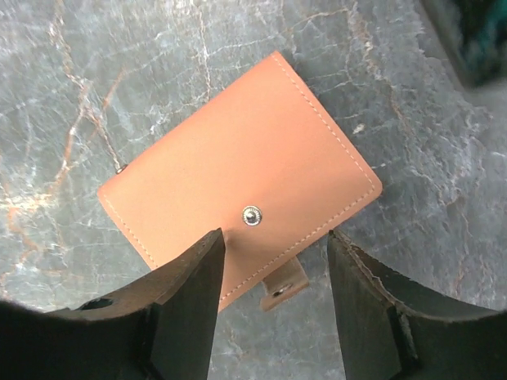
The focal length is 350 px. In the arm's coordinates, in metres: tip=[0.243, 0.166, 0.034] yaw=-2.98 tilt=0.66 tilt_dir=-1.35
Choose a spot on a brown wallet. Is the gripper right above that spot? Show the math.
Brown wallet: pixel (257, 172)
Where the gripper would land: (274, 237)
Offset right in the image ≈ -0.007 m
Offset up in the image ≈ 0.027 m
Image right, in the arm's axes = (cos(yaw), sin(yaw)) = (cos(-2.98), sin(-2.98)) = (-0.987, -0.161)
Image up, in the arm's axes = (-sin(yaw), cos(yaw)) = (0.161, -0.987)
Move = offset right × image right + offset up × image up = -0.007 × (-0.987, -0.161) + 0.027 × (0.161, -0.987) = (0.011, -0.026) m
Goal = tip + move = (0.243, 0.166) + (0.011, -0.026) = (0.254, 0.140) m
Length of the move = √(0.011² + (-0.026)²) = 0.028 m
Lined up (within 0.02 m)? 0.028 ≥ 0.02, so no
